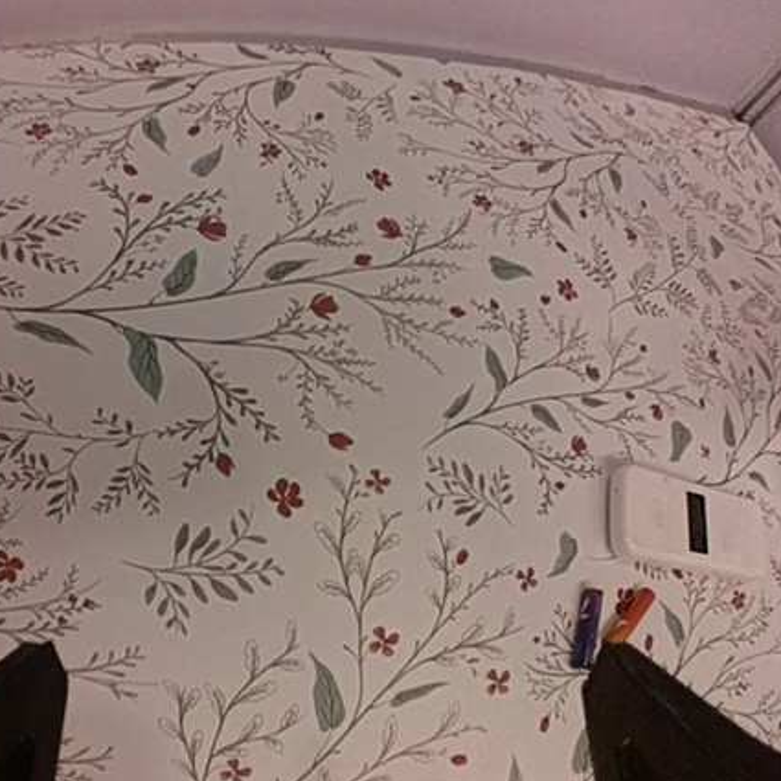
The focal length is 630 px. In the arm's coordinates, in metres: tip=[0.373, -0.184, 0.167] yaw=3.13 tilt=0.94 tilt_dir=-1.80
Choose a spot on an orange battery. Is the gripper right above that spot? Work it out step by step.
Orange battery: pixel (645, 598)
Going straight down, the gripper lands at: (210, 673)
Gap right in the image ≈ 0.230 m
Gap up in the image ≈ 0.028 m
Image right, in the arm's axes = (cos(yaw), sin(yaw)) = (cos(3.13), sin(3.13)) = (-1.000, 0.012)
Image up, in the arm's axes = (-sin(yaw), cos(yaw)) = (-0.012, -1.000)
Move = gap right * image right + gap up * image up = 0.230 * (-1.000, 0.012) + 0.028 * (-0.012, -1.000) = (-0.230, -0.025) m
Goal = tip + move = (0.373, -0.184) + (-0.230, -0.025) = (0.143, -0.209) m
Length of the move = sqrt((-0.230)^2 + (-0.025)^2) = 0.231 m
Lined up (within 0.02 m)? 0.231 >= 0.02, so no
